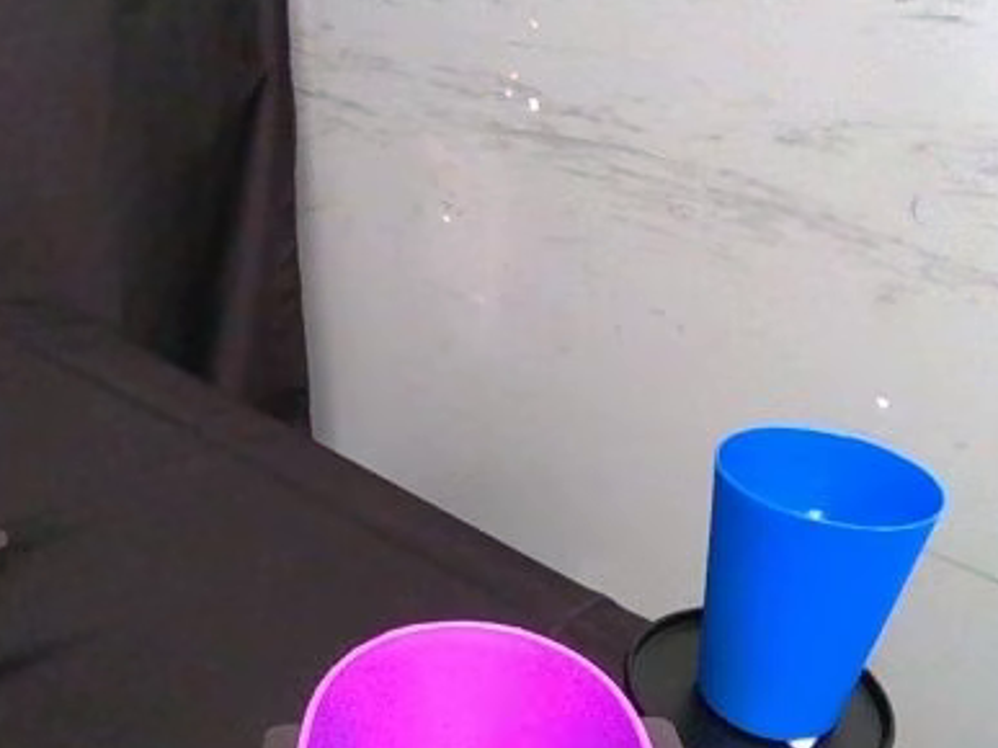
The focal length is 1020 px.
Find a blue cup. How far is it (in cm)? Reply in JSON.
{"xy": [836, 563], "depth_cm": 26.9}
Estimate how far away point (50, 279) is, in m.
0.88
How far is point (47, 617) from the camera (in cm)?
49.1
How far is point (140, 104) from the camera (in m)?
0.88
